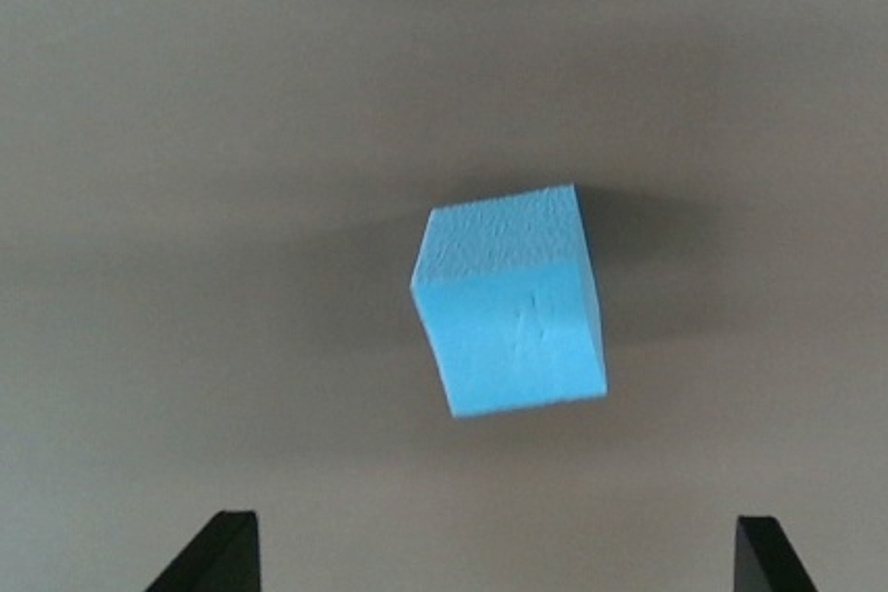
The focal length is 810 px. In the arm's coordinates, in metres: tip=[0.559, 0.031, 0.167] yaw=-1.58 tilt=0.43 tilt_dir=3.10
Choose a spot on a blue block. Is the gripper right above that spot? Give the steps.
Blue block: pixel (500, 285)
Spot straight below the gripper: (529, 155)
Offset right in the image ≈ -0.008 m
Offset up in the image ≈ -0.018 m
Image right, in the arm's axes = (cos(yaw), sin(yaw)) = (cos(-1.58), sin(-1.58)) = (-0.009, -1.000)
Image up, in the arm's axes = (-sin(yaw), cos(yaw)) = (1.000, -0.009)
Move = offset right × image right + offset up × image up = -0.008 × (-0.009, -1.000) + (-0.018) × (1.000, -0.009) = (-0.018, 0.008) m
New position = tip + move = (0.559, 0.031) + (-0.018, 0.008) = (0.541, 0.039) m
Distance to move = √((-0.018)² + 0.008²) = 0.01970 m
Lined up (within 0.02 m)? 0.01970 < 0.02, so yes
